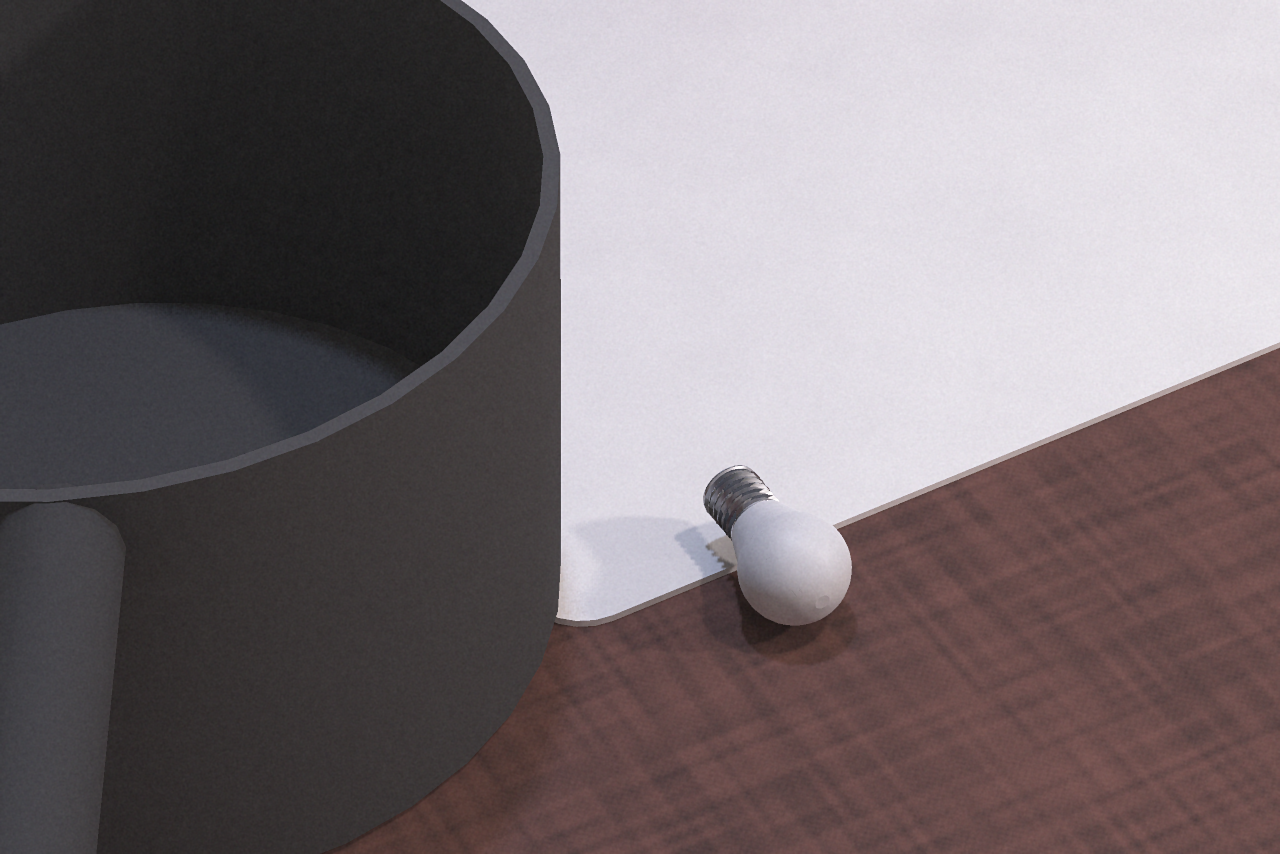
Where along the depth axis is point (x=1239, y=673), counting from the camera? (Unit: centimetres) No need to be exact.

76

Can you measure the bulb @ (x=779, y=549) to point (x=1239, y=673)? (Unit: centimetres) No need to be exact.

9

If I'm looking through this camera, how far away is the bulb @ (x=779, y=549)? (Unit: centimetres) No need to be exact.

76

Which has more distance from the camera: point (x=899, y=85) or point (x=447, y=542)?

point (x=899, y=85)

Guess how far point (x=127, y=103) is from the lens. (Unit: centimetres) No need to be exact.

81

What's the length of the vector from point (x=899, y=85) to point (x=147, y=805)? (Unit: centimetres) No need to be exact.

28

Point (x=13, y=541) and point (x=510, y=62): distance? (Unit: centimetres) No need to be exact.

15

Say the depth of point (x=13, y=541). (Unit: centimetres) No need to be exact.

65

